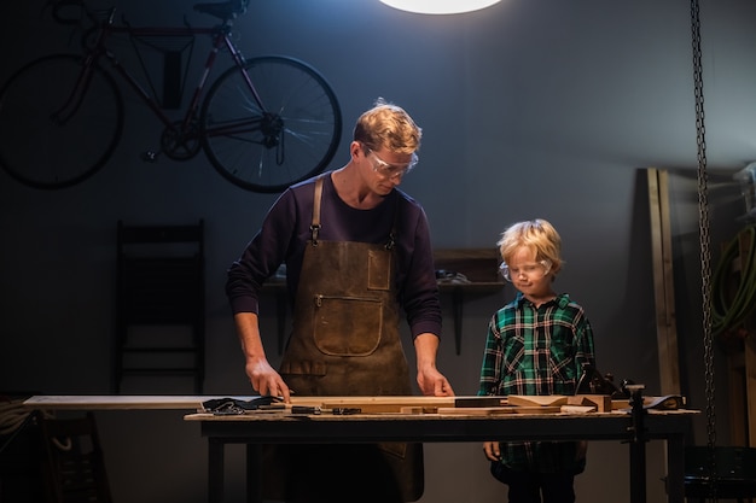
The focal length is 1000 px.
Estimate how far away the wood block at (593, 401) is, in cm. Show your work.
Opposite edges: (567, 401), (611, 404)
Real span ≈ 11.5 cm
Apparent span = √((611 - 567)² + (404 - 401)²) = 44 px
Depth = focal length × real span / apparent span = 1000 × 11.5 / 44 = 261.4 cm
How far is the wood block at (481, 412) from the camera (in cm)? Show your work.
Opposite edges: (437, 412), (515, 411)
Real span ≈ 19.2 cm
Apparent span = √((515 - 437)² + (412 - 411)²) = 78 px
Depth = focal length × real span / apparent span = 1000 × 19.2 / 78 = 246.2 cm
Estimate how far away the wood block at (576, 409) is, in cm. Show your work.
Opposite edges: (560, 409), (596, 409)
Real span ≈ 9.0 cm
Apparent span = 596 - 560 = 36 px
Depth = focal length × real span / apparent span = 1000 × 9.0 / 36 = 250.0 cm
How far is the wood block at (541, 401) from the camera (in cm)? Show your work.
Opposite edges: (507, 400), (567, 400)
Real span ≈ 16.0 cm
Apparent span = 567 - 507 = 60 px
Depth = focal length × real span / apparent span = 1000 × 16.0 / 60 = 266.7 cm
